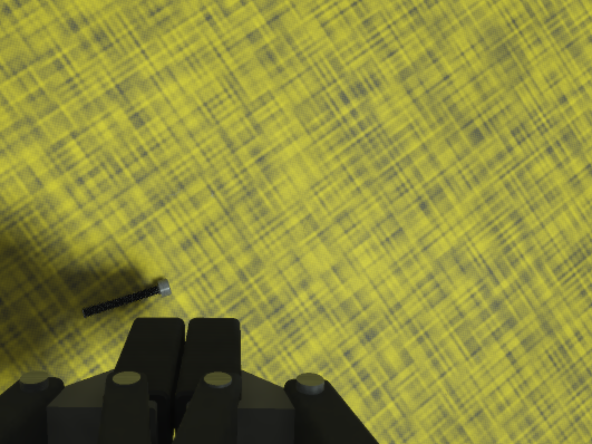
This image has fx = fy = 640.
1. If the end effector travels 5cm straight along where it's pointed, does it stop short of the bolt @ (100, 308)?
nope
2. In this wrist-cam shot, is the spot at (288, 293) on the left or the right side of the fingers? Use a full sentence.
The lateral correction needed for the spot at (288, 293) is to the right.
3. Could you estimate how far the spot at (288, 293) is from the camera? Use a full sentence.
The distance from the camera to the spot at (288, 293) comes out to 18.4cm.
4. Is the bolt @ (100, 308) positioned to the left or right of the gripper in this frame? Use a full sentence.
To bring the tool in line with the bolt @ (100, 308), nudge it left.
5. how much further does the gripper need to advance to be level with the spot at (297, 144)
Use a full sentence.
Counting only the direction the gripper points, the spot at (297, 144) is ahead of the jaw tips by 5.6cm.
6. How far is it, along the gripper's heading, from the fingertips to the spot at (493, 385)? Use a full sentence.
The spot at (493, 385) lies ahead of the gripper tips, along the gripper axis, by 5.3cm.
